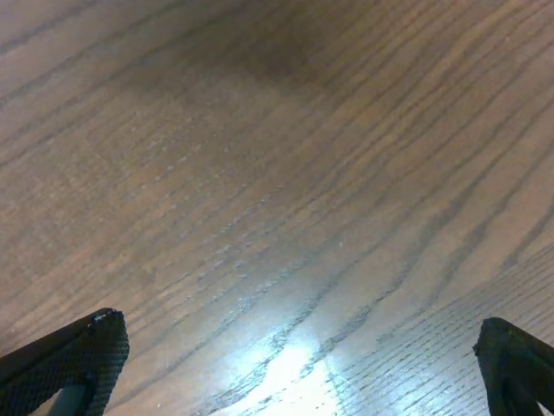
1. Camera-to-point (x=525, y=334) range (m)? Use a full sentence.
The scene depth at point (x=525, y=334) is 0.077 m.
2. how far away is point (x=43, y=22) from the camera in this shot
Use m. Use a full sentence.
Measured from the camera, point (x=43, y=22) is 0.199 m away.
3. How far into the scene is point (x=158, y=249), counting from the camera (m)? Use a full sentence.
Point (x=158, y=249) is at a depth of 0.209 m.
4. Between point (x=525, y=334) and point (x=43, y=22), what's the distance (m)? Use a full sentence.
In the real scene, point (x=525, y=334) and point (x=43, y=22) are separated by 0.246 m, point to point.
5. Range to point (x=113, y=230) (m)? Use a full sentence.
Point (x=113, y=230) sits 0.209 m from the camera.
